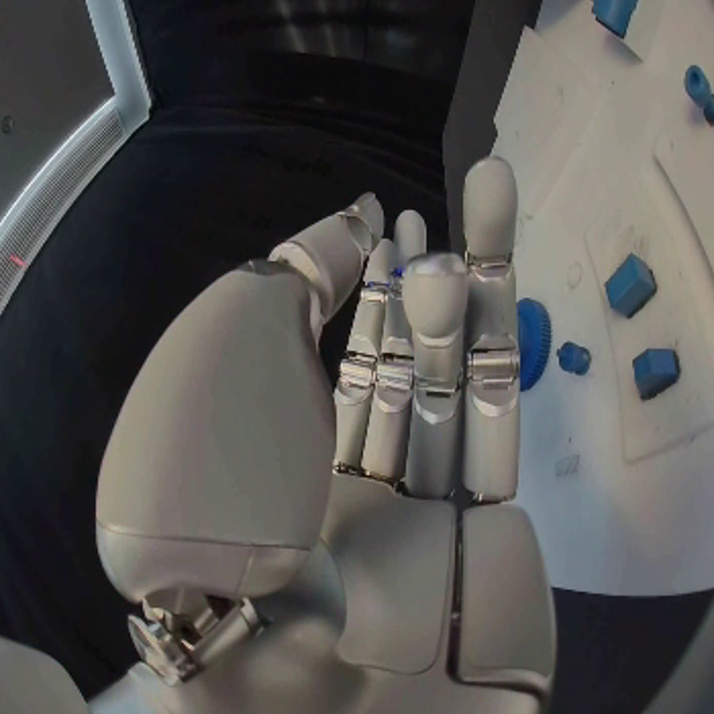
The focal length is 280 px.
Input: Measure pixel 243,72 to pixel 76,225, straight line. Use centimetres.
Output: ~96.4 centimeters
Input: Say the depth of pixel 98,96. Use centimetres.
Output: ~72.6 centimeters
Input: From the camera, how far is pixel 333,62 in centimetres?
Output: ~78.6 centimeters
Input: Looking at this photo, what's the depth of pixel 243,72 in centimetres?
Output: ~84.0 centimeters
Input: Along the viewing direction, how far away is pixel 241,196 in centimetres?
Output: ~86.1 centimeters
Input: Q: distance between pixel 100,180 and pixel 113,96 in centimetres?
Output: ~37.6 centimeters
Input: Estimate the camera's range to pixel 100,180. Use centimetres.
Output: ~85.9 centimeters
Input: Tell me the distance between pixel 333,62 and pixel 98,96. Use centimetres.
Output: ~121.2 centimeters
